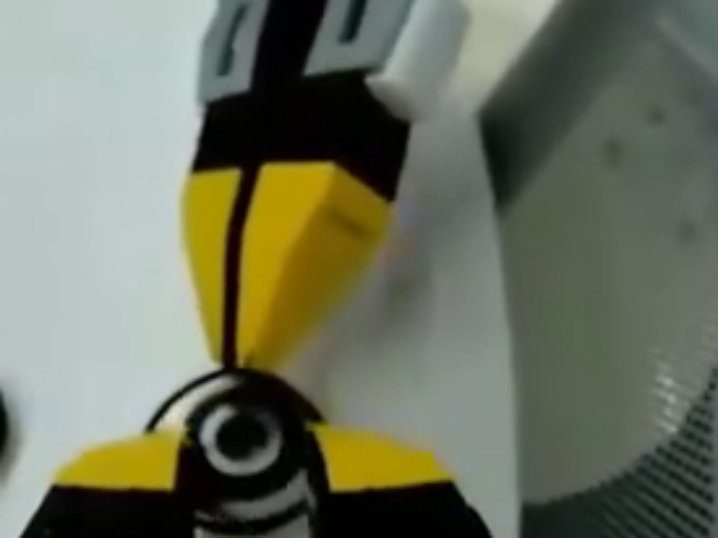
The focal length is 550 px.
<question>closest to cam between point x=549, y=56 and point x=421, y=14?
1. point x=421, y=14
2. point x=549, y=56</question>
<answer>1.</answer>
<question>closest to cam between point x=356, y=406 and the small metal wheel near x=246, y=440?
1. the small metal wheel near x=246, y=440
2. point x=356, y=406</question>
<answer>1.</answer>
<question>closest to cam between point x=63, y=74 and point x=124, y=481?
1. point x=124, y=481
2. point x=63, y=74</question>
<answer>1.</answer>
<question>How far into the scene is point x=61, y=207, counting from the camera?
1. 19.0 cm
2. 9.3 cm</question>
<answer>1.</answer>
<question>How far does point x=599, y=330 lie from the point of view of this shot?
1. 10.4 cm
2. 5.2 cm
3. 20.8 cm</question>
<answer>3.</answer>
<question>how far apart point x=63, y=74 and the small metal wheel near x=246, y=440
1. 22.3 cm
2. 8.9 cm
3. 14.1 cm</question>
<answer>1.</answer>
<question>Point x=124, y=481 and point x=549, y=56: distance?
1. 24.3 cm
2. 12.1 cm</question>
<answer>1.</answer>
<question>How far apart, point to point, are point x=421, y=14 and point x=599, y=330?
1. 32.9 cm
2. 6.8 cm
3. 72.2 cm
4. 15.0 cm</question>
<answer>4.</answer>
